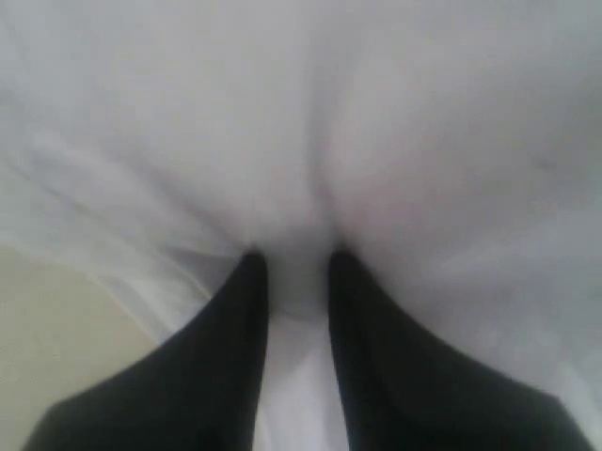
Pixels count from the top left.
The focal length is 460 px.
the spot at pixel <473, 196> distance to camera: 0.122 meters
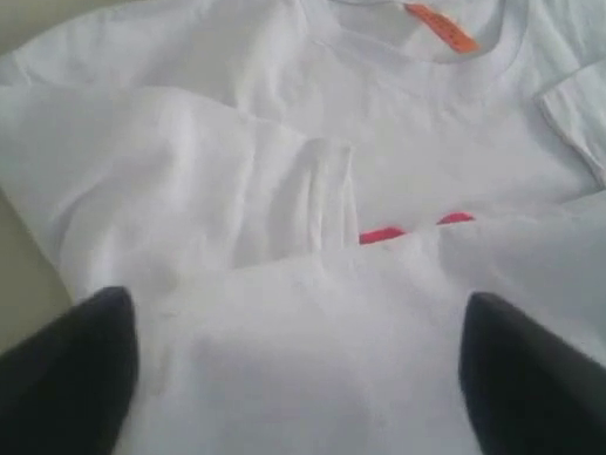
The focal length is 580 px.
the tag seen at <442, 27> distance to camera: 0.342 meters
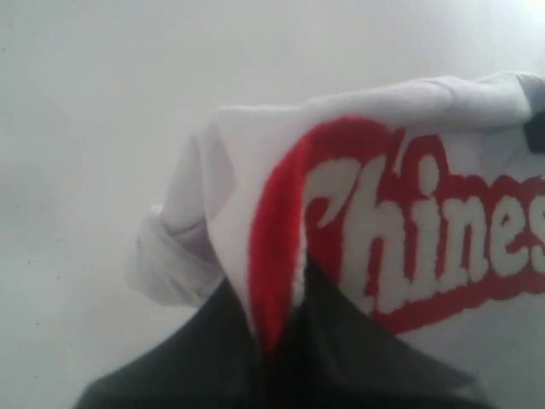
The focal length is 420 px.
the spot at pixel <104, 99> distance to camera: 0.536 meters
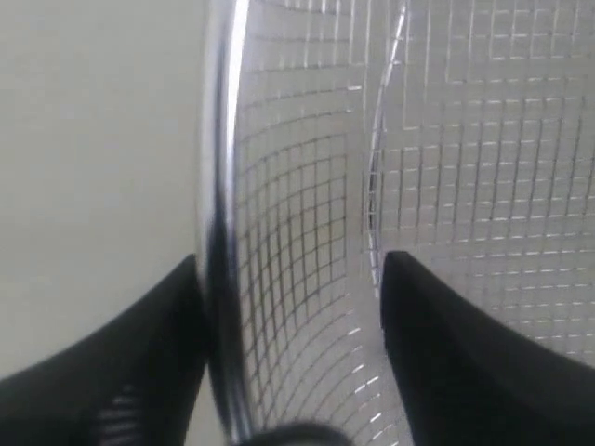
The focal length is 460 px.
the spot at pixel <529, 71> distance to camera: 0.148 meters
